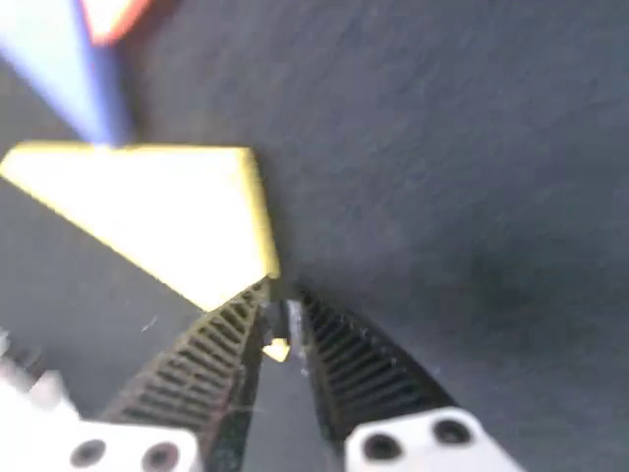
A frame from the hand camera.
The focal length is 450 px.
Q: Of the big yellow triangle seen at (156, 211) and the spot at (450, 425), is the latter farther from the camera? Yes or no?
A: No.
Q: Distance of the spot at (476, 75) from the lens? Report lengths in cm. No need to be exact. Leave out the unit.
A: 8
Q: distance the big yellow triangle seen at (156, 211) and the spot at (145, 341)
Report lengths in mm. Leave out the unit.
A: 67
